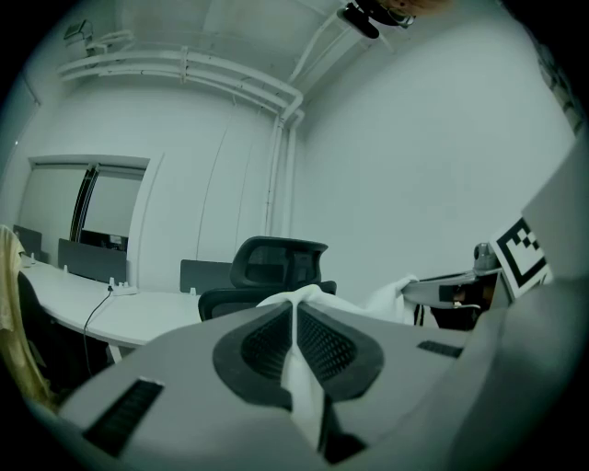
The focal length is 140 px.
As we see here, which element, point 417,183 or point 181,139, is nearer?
point 417,183

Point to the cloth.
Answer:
(297, 368)

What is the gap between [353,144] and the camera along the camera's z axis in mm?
1045

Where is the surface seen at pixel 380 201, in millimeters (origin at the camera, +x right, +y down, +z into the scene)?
(575, -215, 836)

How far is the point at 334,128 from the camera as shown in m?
1.260

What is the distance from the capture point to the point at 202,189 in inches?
39.48

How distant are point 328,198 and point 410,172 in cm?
72.1

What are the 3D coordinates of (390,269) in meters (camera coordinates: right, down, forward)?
(0.580, 0.215, 0.733)

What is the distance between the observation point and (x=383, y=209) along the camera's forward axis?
818 mm

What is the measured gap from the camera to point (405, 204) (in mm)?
695

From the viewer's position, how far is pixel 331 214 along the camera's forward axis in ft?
3.946

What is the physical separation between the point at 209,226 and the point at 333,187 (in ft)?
3.701

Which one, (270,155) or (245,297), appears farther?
(270,155)

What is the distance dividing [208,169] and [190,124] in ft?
1.834

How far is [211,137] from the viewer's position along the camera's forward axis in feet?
3.445

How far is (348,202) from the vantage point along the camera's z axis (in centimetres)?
106.5

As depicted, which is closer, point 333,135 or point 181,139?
point 181,139

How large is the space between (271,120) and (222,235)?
1486 millimetres
